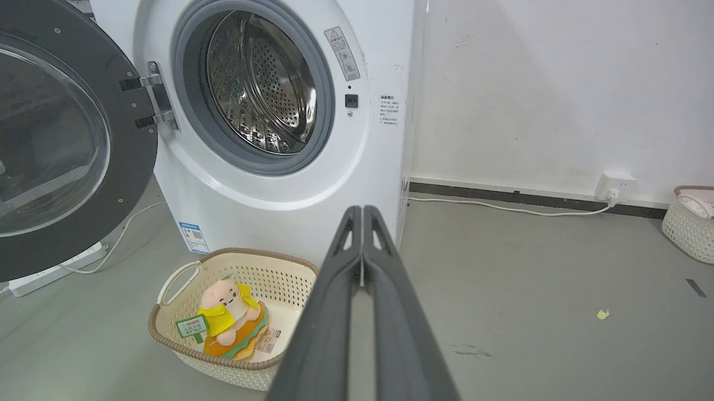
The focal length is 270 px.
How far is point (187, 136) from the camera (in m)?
0.605
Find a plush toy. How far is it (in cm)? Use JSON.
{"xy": [236, 316], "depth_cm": 53.6}
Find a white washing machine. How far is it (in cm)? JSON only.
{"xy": [231, 92], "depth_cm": 59.7}
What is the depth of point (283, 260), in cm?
61.6
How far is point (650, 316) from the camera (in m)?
0.613
